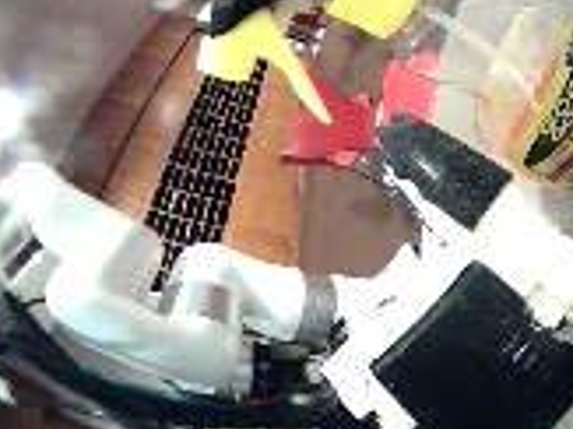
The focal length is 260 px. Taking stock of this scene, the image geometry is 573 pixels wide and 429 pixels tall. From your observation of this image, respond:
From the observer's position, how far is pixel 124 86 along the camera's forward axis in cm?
290.0

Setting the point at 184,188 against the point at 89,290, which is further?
the point at 184,188

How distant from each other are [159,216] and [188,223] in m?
0.31

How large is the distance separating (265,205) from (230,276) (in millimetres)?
2836

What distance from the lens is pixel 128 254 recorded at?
271 millimetres

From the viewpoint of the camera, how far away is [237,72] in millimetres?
80

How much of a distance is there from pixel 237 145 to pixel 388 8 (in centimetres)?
330.6

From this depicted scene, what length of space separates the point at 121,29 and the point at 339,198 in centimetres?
333.5

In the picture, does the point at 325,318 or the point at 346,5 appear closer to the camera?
the point at 346,5

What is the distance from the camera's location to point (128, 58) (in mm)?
2990

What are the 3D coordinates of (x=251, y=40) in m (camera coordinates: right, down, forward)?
(-0.012, -0.054, 0.072)

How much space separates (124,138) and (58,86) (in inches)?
38.03

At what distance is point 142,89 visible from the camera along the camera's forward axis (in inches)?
116.53

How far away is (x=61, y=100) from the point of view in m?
2.13

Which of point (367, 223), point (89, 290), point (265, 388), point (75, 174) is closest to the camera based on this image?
point (89, 290)

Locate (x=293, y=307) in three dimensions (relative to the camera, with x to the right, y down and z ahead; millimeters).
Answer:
(8, 108, 312)

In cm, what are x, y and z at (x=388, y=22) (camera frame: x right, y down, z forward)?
(3.3, -6.0, 6.8)

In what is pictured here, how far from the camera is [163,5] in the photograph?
3.09 m

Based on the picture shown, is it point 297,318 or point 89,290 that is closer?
point 89,290

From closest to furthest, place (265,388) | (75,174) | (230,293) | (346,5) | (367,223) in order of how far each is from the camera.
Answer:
(346,5) < (230,293) < (265,388) < (367,223) < (75,174)

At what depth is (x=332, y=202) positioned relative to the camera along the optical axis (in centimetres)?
249.9

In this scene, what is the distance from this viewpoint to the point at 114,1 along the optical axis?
82.53 inches

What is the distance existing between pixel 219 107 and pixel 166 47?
1.34m
